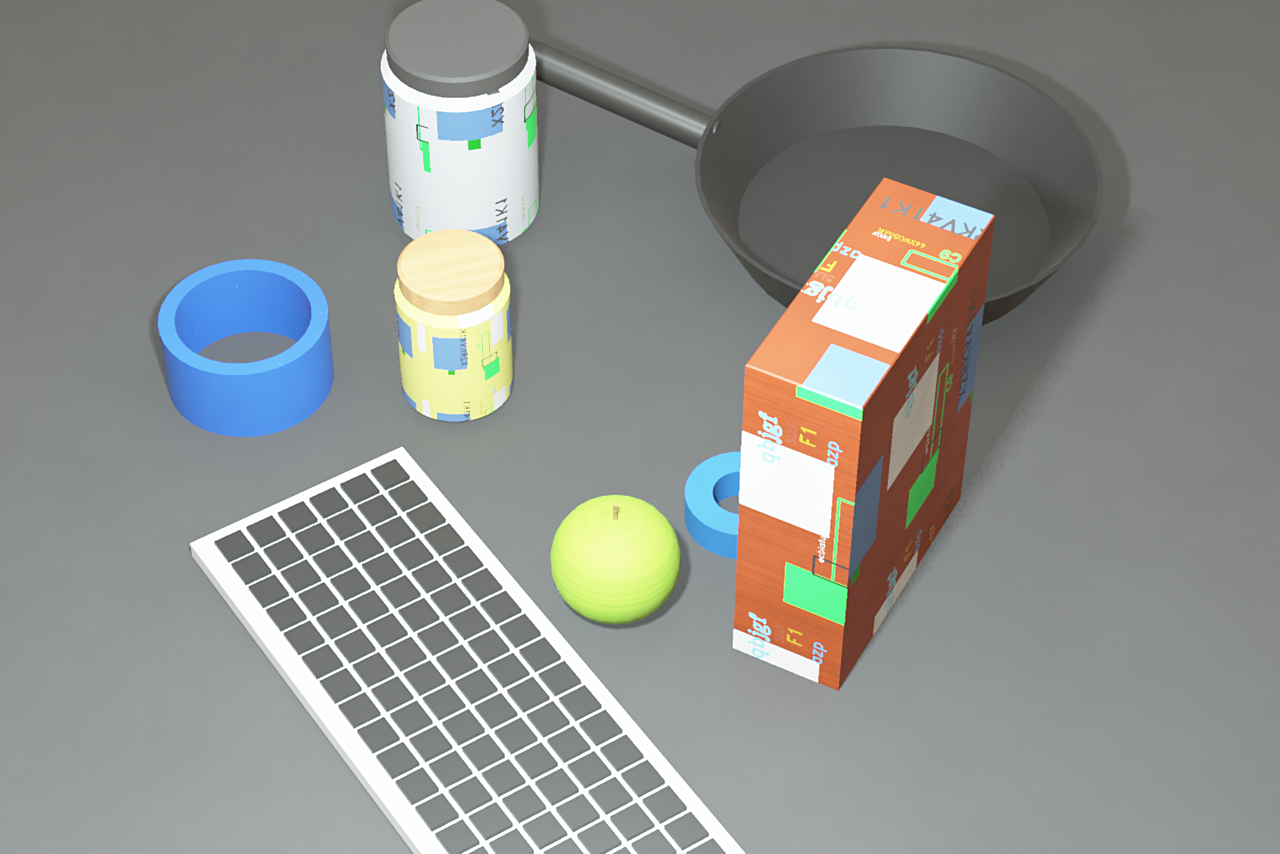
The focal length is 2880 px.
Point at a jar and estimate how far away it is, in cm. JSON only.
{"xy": [461, 119], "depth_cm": 162.8}
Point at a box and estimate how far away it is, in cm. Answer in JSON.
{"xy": [858, 430], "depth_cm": 133.8}
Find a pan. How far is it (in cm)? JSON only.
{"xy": [860, 133], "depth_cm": 178.0}
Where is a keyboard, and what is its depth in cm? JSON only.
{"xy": [445, 677], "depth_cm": 146.1}
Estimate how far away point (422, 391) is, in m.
1.591
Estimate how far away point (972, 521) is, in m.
1.557
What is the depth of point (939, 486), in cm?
151.5
